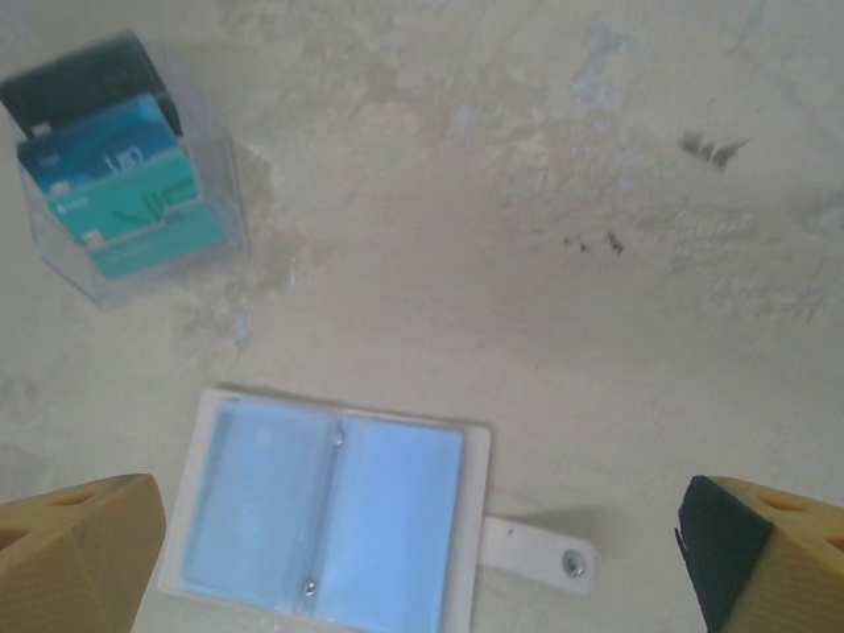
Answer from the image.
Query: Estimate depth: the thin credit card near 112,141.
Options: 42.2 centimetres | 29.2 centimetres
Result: 29.2 centimetres
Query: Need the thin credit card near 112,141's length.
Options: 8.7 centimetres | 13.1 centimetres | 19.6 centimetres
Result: 8.7 centimetres
